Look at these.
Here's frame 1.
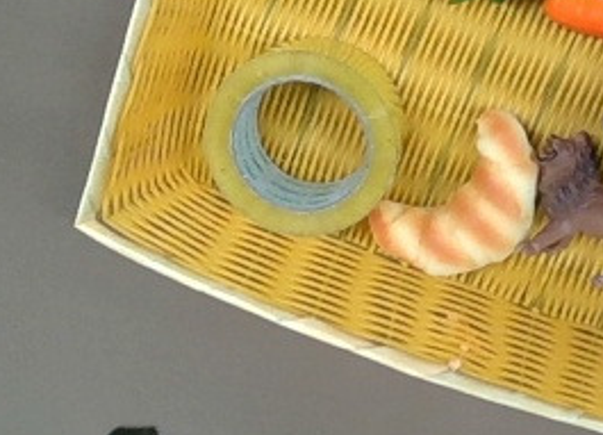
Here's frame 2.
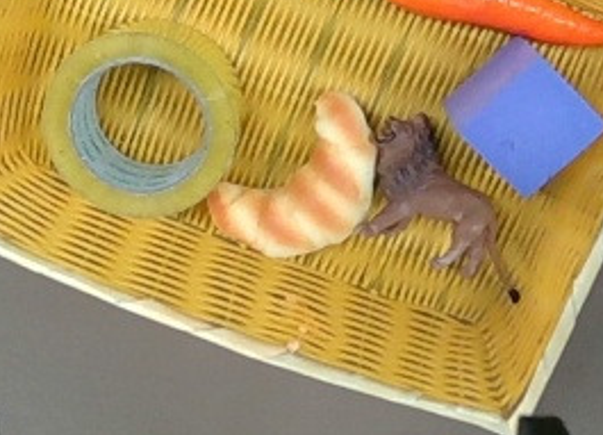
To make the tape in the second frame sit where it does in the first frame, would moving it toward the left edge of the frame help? No.
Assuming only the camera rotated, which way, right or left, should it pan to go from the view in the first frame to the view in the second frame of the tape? Right.
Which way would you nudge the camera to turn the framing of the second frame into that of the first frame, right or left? Left.
